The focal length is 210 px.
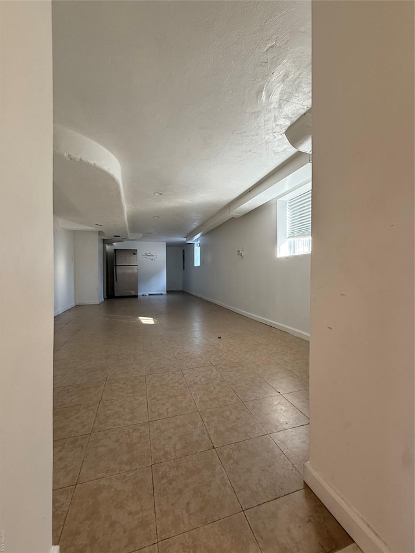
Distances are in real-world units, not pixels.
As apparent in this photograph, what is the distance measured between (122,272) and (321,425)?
9.17 m

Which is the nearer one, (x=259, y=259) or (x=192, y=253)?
(x=259, y=259)

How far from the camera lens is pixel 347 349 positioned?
0.86m

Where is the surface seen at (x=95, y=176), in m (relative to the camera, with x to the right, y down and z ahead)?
(-1.39, -1.25, 2.65)

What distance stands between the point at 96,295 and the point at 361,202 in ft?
24.8

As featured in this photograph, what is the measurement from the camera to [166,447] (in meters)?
1.32

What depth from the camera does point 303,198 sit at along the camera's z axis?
3.46 meters

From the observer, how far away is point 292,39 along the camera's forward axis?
1314 mm

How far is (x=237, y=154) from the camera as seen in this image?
2592 millimetres

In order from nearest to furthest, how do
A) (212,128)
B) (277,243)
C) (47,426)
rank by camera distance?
(47,426), (212,128), (277,243)

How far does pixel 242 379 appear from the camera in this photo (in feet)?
7.05

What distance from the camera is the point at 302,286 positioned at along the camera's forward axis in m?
3.35

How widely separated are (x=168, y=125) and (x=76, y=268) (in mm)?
6149

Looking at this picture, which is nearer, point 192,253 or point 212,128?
point 212,128

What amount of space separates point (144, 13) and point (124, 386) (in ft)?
8.79

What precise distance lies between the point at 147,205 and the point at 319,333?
4.41 meters

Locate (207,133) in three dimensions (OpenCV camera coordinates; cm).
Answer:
(0, -146, 218)

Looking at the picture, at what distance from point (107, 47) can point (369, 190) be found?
5.67 ft

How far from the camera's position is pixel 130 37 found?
50.3 inches

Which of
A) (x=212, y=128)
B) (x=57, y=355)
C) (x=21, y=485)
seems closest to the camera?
(x=21, y=485)

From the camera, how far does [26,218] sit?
57 centimetres

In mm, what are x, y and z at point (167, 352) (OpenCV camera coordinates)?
(-540, 1037, 2887)
